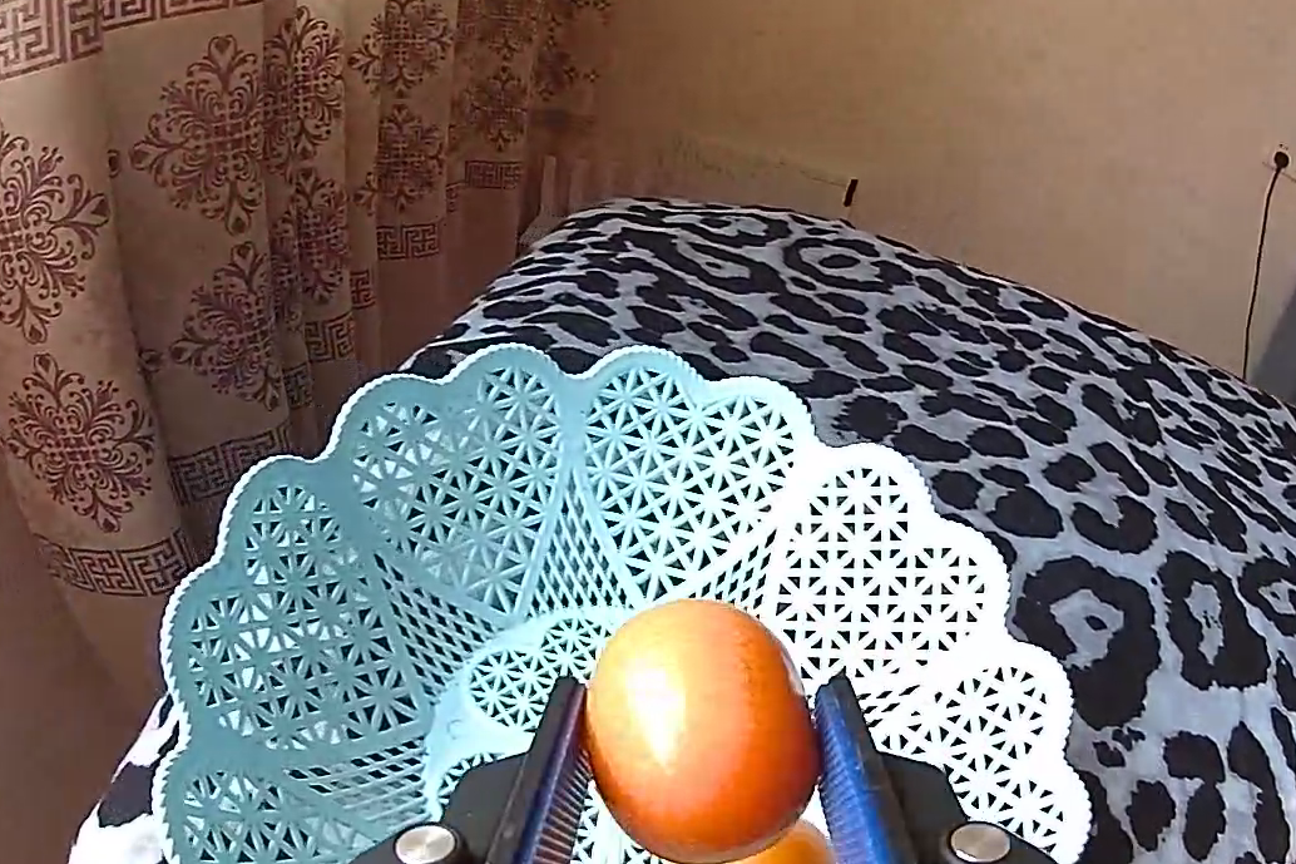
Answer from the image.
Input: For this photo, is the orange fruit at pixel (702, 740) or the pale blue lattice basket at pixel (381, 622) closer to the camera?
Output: I'd say the orange fruit.
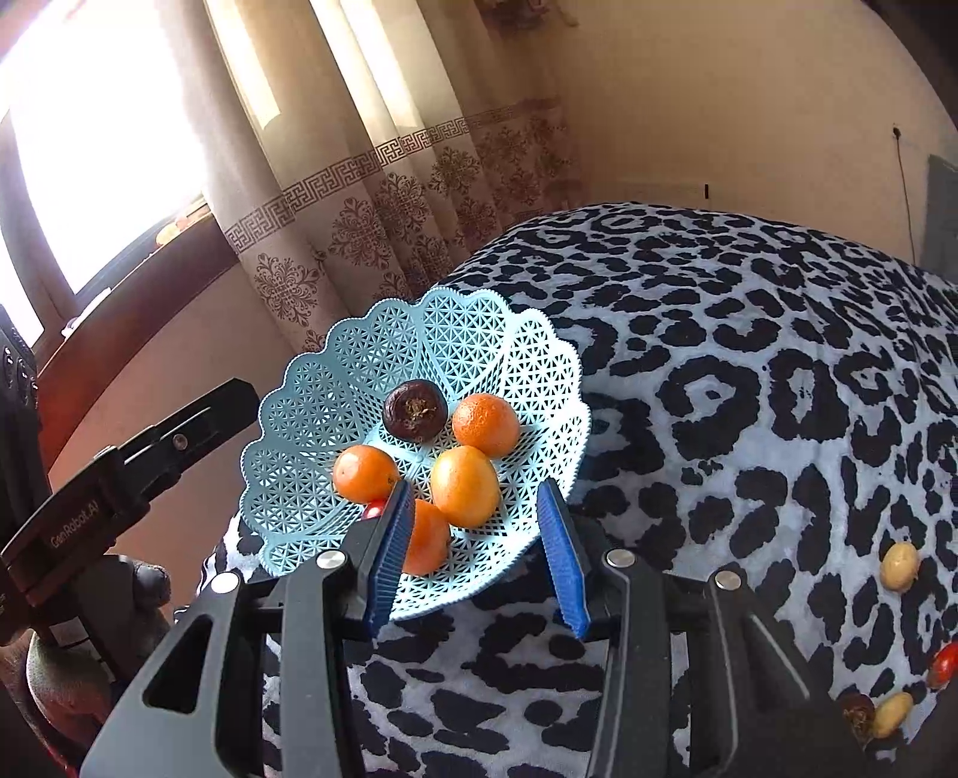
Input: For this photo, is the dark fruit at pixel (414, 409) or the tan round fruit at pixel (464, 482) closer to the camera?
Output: I'd say the tan round fruit.
